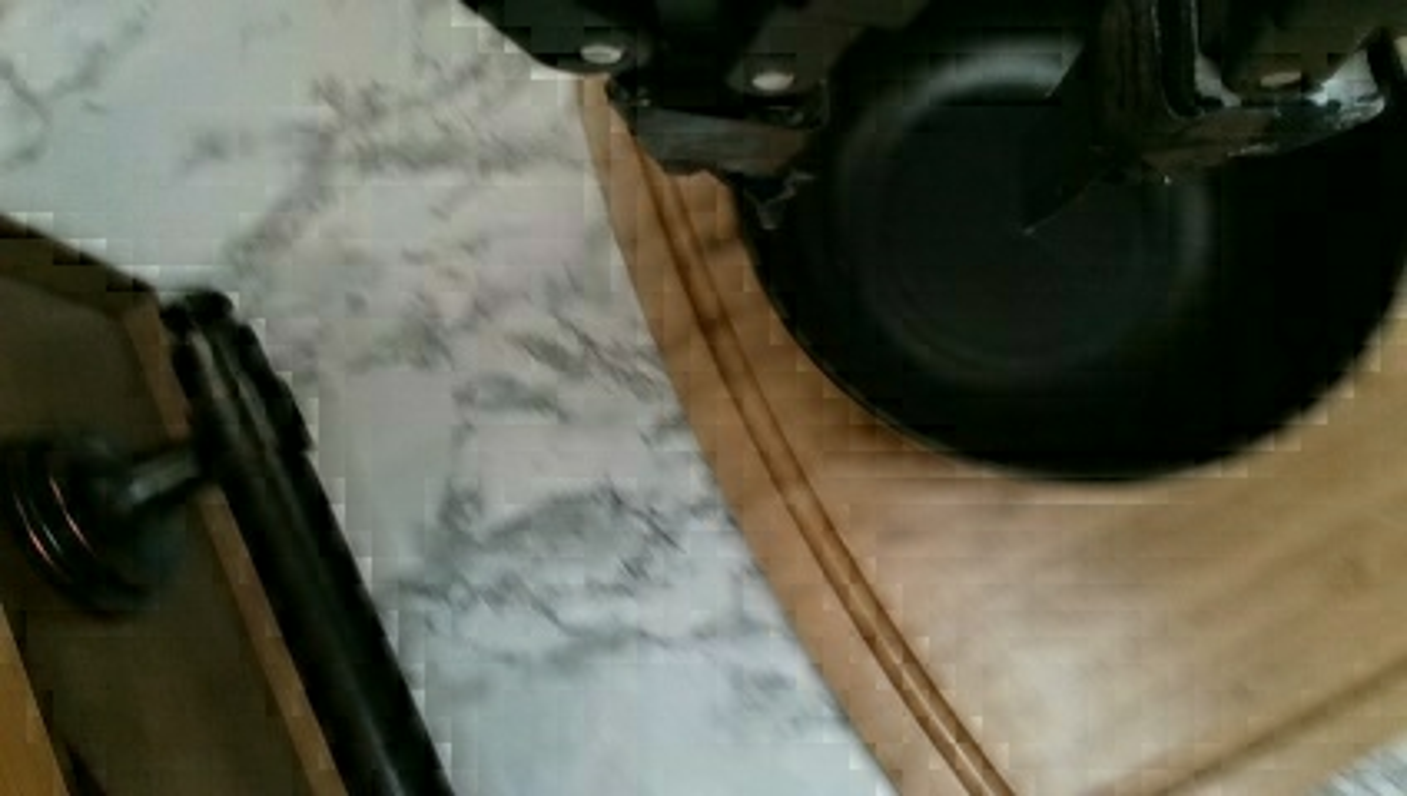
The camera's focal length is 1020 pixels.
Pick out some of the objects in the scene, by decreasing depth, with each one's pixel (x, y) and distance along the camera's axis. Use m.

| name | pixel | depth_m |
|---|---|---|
| black bowl | [1173, 326] | 0.300 |
| wooden cutting board | [1242, 625] | 0.293 |

